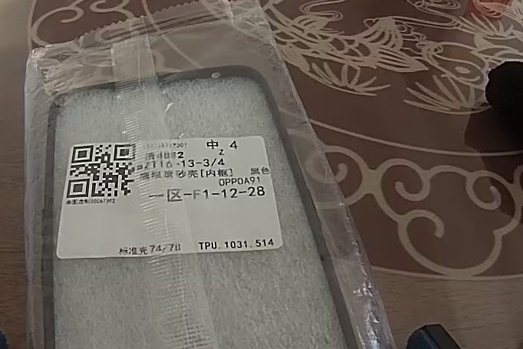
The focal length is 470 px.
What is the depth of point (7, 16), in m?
0.21
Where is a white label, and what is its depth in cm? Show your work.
Pixel: (162, 196)
Endpoints: (62, 202), (274, 192)
Size in pixels = √((274 - 62)² + (202 - 192)²) = 212 px
Real size ≈ 5.9 cm
Distance from the camera = focal length · real size / size in pixels = 470 · 5.9 / 212 = 13.1 cm
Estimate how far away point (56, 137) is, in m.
0.15
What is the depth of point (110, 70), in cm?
16.6
